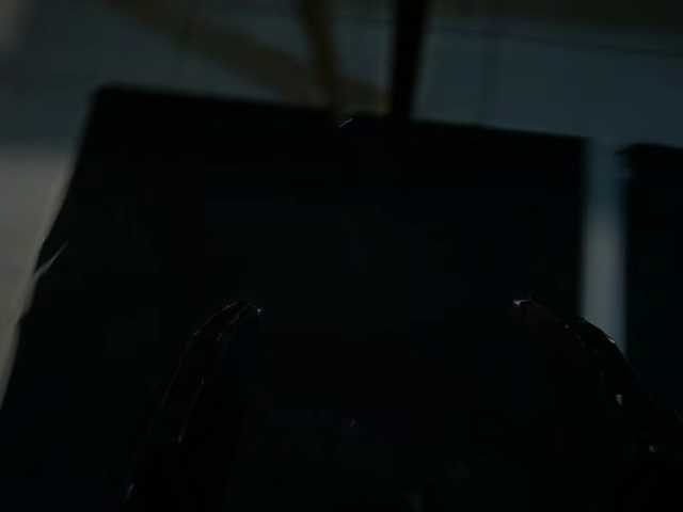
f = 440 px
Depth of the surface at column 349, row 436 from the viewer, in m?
Roughly 0.672 metres
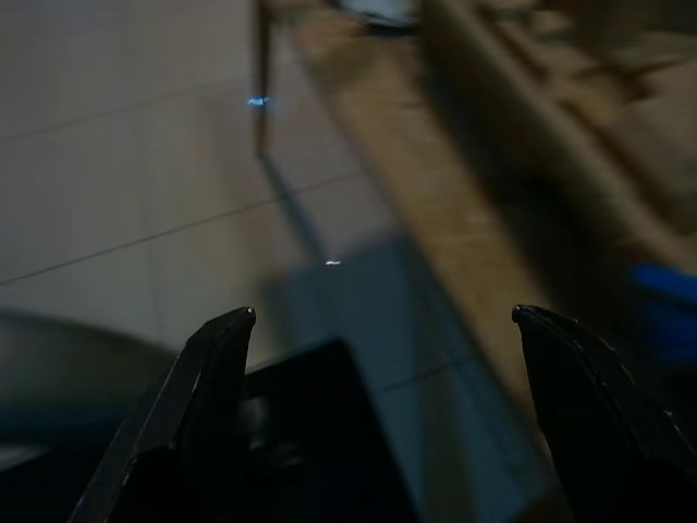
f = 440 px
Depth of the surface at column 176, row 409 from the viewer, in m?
Roughly 0.070 metres
